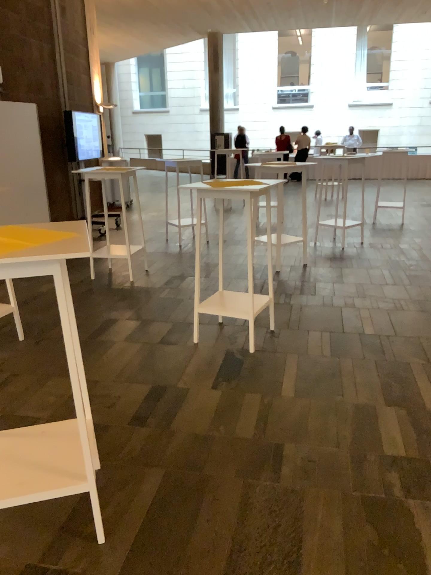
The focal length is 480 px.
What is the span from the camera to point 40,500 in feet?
6.60

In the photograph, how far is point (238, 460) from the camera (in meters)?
2.34

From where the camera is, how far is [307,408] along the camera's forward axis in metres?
2.76

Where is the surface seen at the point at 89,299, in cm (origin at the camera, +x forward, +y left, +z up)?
(461, 121, -12)

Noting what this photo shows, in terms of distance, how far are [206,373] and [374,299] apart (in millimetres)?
2119

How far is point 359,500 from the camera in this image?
2068 mm

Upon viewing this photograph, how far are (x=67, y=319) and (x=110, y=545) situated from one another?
908mm

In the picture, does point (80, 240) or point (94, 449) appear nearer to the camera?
point (80, 240)

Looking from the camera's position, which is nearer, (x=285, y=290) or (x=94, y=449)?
(x=94, y=449)

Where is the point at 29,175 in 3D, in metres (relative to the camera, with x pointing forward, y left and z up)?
(3.66, 1.42, 0.84)

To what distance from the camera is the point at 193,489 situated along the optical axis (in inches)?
85.0

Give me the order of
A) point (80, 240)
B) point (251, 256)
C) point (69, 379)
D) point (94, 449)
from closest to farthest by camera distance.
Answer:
point (80, 240) → point (94, 449) → point (69, 379) → point (251, 256)

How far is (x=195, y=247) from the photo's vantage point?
3.38 metres

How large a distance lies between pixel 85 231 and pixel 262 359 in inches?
77.0

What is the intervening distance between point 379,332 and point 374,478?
178 centimetres

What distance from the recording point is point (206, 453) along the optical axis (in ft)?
7.86

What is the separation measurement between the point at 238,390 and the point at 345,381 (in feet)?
2.27

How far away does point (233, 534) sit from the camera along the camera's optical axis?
6.26 ft

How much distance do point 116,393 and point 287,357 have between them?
1.20 meters

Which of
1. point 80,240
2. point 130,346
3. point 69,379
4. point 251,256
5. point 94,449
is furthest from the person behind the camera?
point 130,346

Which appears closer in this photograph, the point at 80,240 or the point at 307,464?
the point at 80,240

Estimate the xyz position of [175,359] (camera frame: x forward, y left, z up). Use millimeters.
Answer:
(3395, 291, -518)

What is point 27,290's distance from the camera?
13.3 feet
